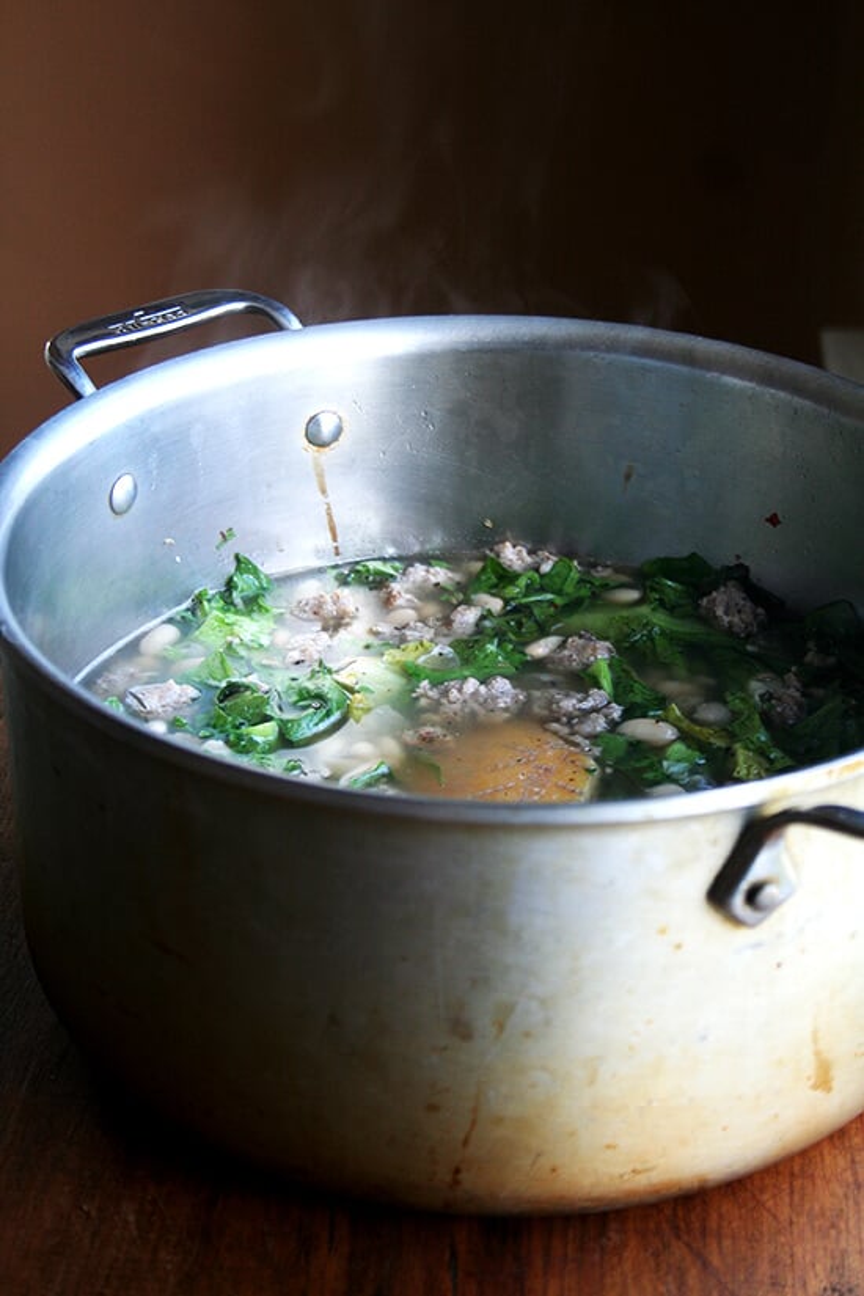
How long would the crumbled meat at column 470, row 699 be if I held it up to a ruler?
Around 3.8 cm, longest side.
